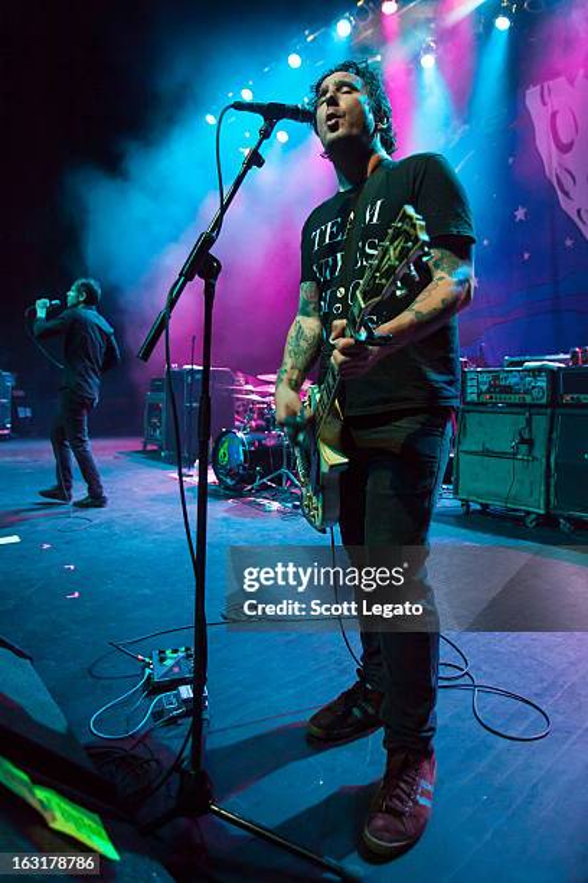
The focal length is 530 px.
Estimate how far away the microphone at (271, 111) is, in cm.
205.1
